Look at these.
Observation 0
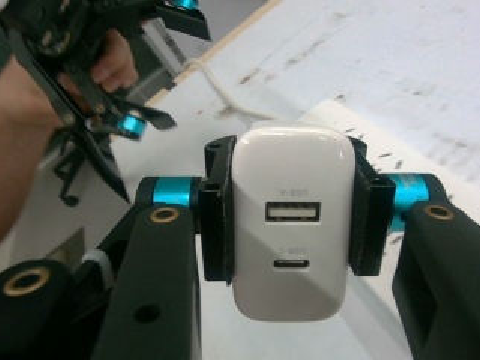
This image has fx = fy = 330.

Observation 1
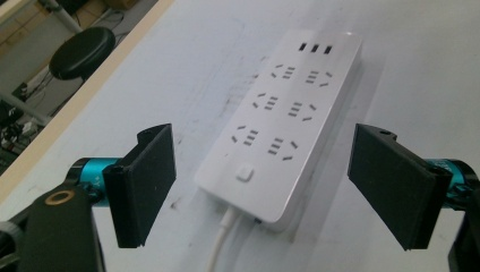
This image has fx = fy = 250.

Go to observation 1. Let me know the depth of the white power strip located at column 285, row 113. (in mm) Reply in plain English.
The camera's distance to the white power strip located at column 285, row 113 comes out to 230 millimetres.
